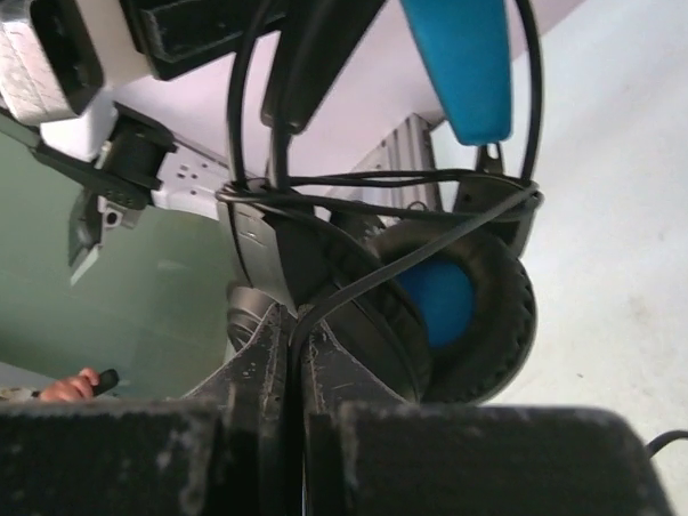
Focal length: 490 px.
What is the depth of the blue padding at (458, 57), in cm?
22.8
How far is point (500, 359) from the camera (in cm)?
23.3
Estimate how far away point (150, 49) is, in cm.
20.4
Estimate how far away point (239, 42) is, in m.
0.192
